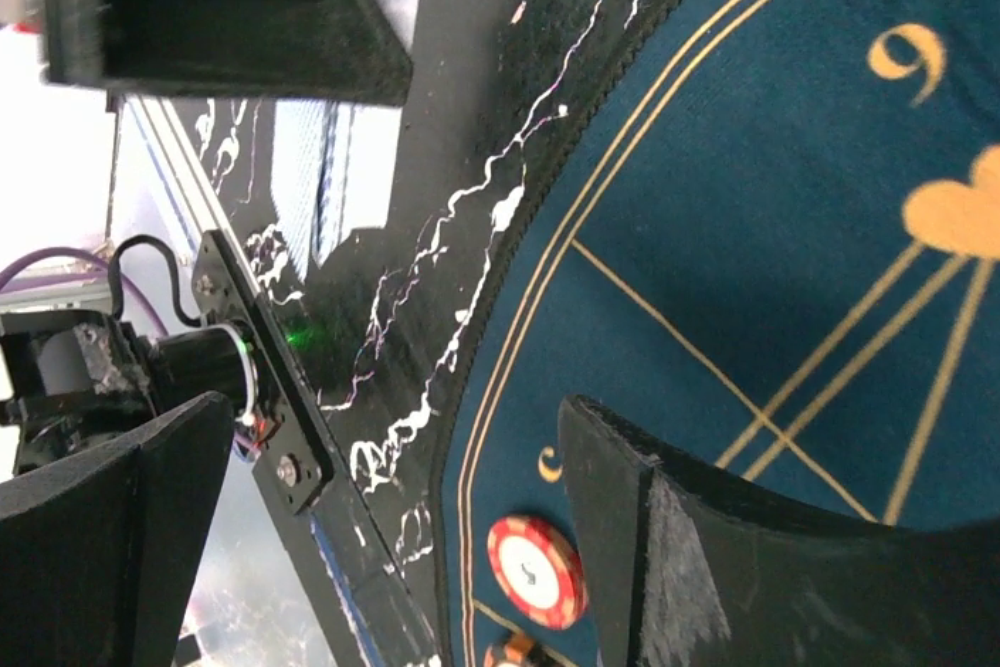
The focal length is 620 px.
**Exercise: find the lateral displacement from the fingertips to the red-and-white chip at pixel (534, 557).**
0.047 m to the right

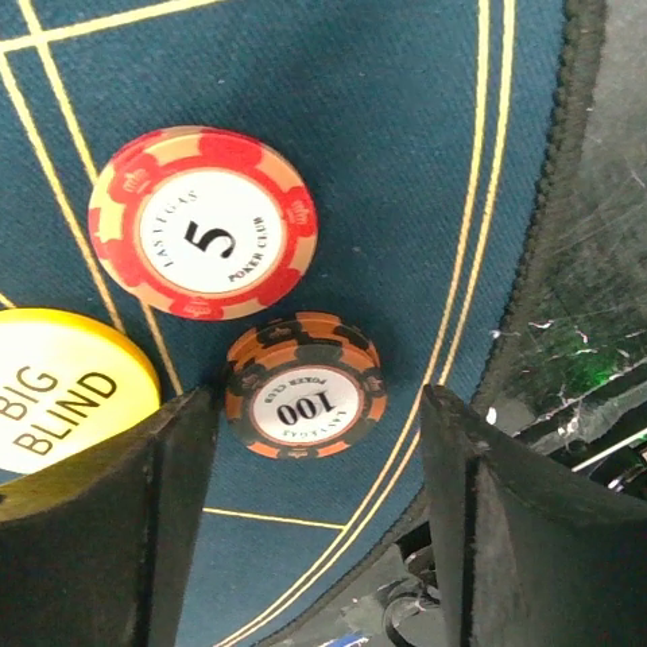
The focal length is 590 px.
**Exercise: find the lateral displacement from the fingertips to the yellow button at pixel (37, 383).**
0.062 m to the left

